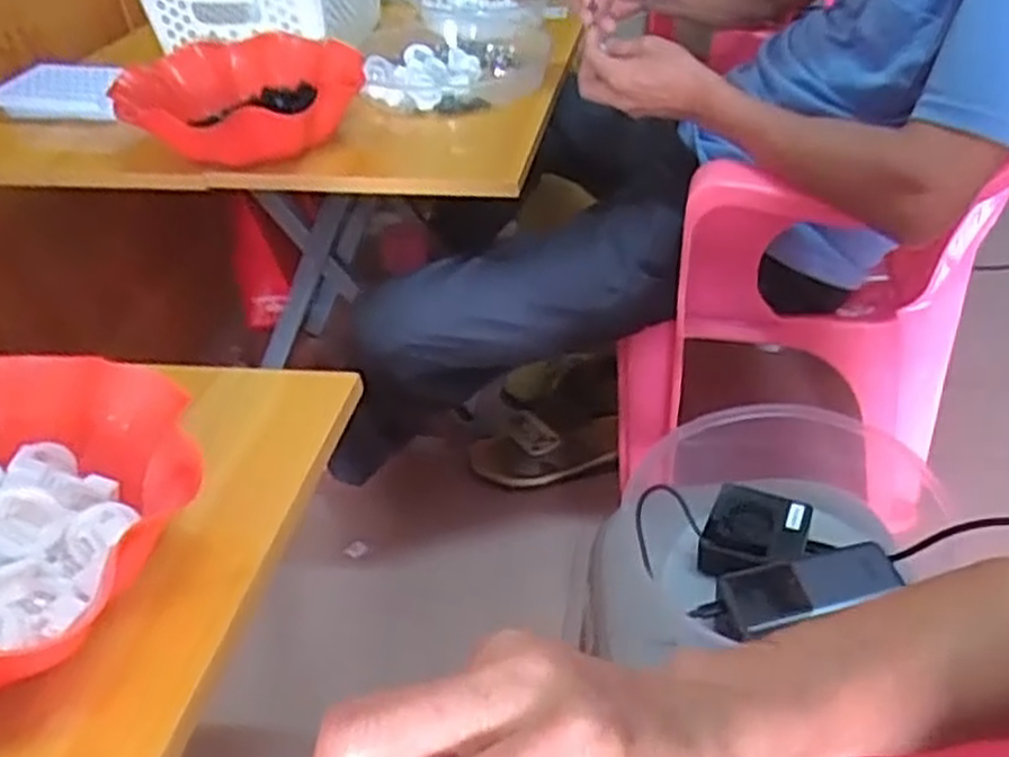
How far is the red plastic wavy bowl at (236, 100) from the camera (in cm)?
85.2
